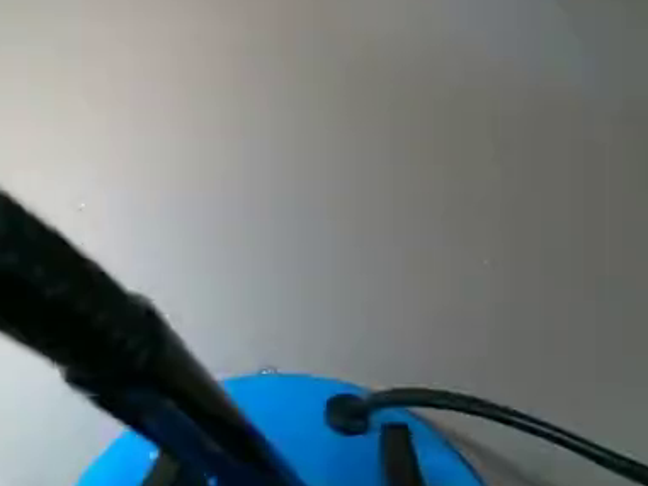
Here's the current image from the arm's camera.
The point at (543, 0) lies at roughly 25.6 cm from the camera.
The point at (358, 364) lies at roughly 20.6 cm from the camera.
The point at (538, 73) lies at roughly 24.1 cm from the camera.
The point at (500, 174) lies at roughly 22.5 cm from the camera.
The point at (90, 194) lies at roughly 26.0 cm from the camera.
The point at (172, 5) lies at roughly 30.1 cm from the camera.
